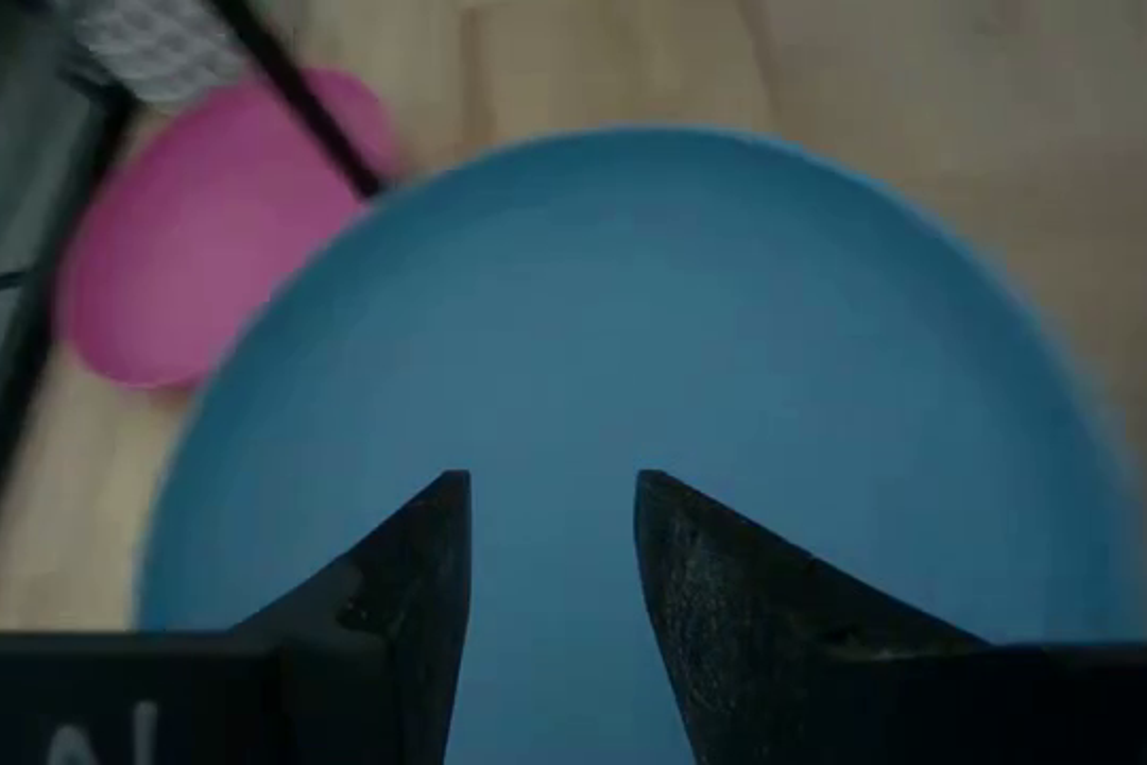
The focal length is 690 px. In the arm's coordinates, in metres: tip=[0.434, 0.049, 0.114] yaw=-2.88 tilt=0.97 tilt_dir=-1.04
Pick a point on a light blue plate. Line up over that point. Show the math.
Light blue plate: at (640, 298)
Spot straight below the gripper: (679, 649)
Error right in the image: about 0.011 m (measured parallel to the ground, though from here the point appears left of the landing spot)
Error up in the image: about 0.082 m
Image right, in the arm's axes = (cos(yaw), sin(yaw)) = (cos(-2.88), sin(-2.88)) = (-0.966, -0.259)
Image up, in the arm's axes = (-sin(yaw), cos(yaw)) = (0.259, -0.966)
Move = error right * image right + error up * image up = 0.011 * (-0.966, -0.259) + 0.082 * (0.259, -0.966) = (0.011, -0.082) m
Goal = tip + move = (0.434, 0.049) + (0.011, -0.082) = (0.445, -0.033) m
Length of the move = sqrt(0.011^2 + (-0.082)^2) = 0.083 m
Lined up before the move (within 0.02 m)? 0.083 >= 0.02, so no
